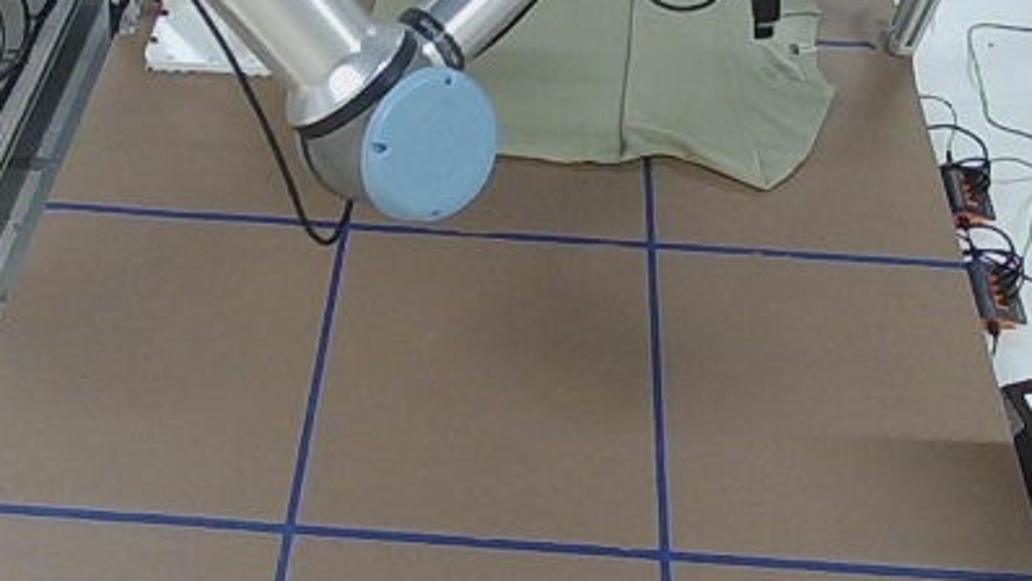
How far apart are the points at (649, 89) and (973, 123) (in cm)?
53.3
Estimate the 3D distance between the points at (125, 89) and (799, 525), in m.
1.070
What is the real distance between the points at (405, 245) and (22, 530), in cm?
54.3
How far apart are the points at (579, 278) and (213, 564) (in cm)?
54.1
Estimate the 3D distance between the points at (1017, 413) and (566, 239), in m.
0.576
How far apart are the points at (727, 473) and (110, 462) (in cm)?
68.3
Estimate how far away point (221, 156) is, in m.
1.319
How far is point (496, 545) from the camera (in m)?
1.007
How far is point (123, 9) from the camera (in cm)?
143.4
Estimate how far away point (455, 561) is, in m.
1.003
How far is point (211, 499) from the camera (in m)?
1.039
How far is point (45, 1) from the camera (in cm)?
254.8
